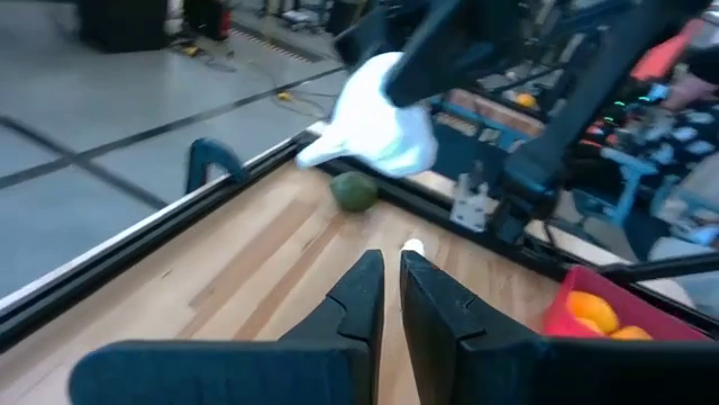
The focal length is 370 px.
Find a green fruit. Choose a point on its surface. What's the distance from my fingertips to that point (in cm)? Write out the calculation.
Where the fingertips would meet: pixel (395, 269), depth: about 11.0 cm
Green fruit: pixel (353, 187), depth: about 51.8 cm
Ahead = object depth - fingertip depth = 51.8 - 11.0 = 40.8 cm
Right of the fingertips: about -2.2 cm
Down from the fingertips: about -4.5 cm
Total distance = sqrt(ahead^2 + right^2 + down^2) = sqrt(40.8^2 + (-2.2)^2 + (-4.5)^2) = 41.1 cm
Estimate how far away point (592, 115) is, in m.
0.464
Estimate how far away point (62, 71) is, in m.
2.451
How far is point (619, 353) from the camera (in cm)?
3.5
